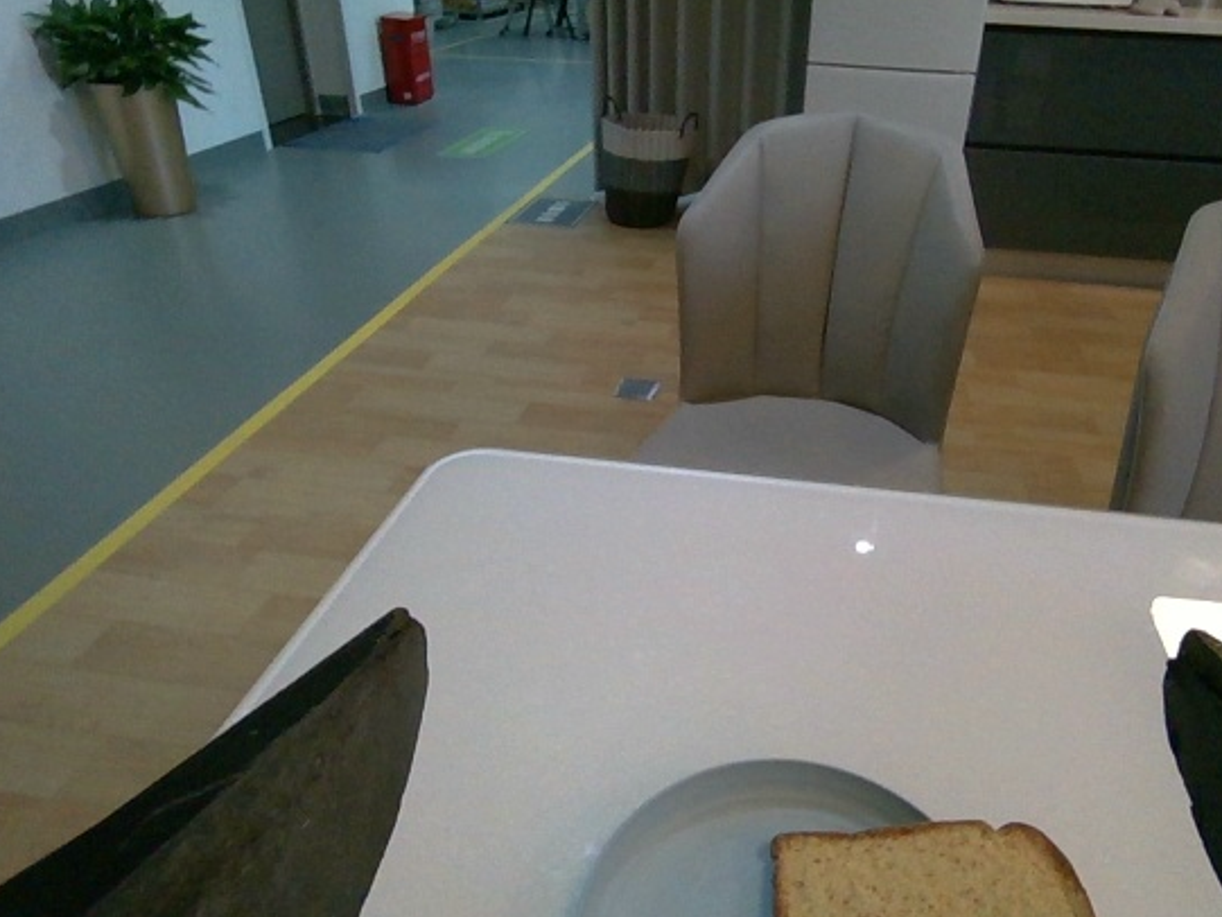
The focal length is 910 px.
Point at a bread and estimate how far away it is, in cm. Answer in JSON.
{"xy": [934, 909], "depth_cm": 39.5}
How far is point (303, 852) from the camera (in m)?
0.076
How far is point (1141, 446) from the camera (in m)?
1.062
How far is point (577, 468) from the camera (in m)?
0.819
